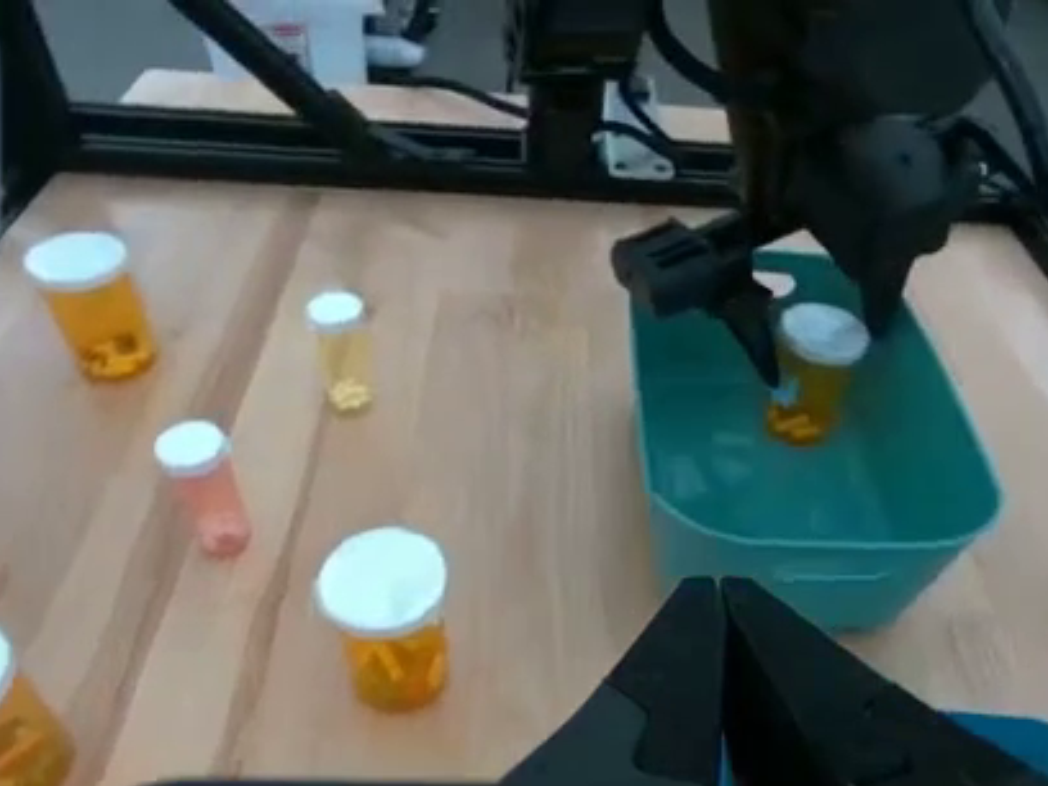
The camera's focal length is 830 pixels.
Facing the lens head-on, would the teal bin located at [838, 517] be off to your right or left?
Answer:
left
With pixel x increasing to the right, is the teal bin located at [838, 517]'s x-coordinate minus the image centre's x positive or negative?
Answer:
positive
